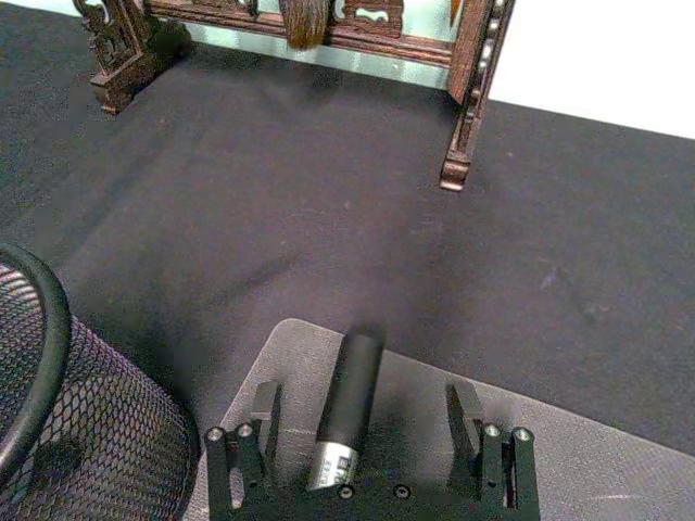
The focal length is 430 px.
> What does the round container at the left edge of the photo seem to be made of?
Black metal mesh
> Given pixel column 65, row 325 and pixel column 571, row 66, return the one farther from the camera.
pixel column 571, row 66
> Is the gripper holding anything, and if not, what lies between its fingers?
It doesn't seem to be gripping anything, but a dark cylindrical object with a silvery end lies between its open fingers.
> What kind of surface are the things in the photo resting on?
They are on a flat, dark surface, with a grey mat covering part of it.
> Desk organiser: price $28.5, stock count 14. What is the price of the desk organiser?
The desk organiser costs $28.5.
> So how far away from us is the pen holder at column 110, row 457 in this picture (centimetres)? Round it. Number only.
12
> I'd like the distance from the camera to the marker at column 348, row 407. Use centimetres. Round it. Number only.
16
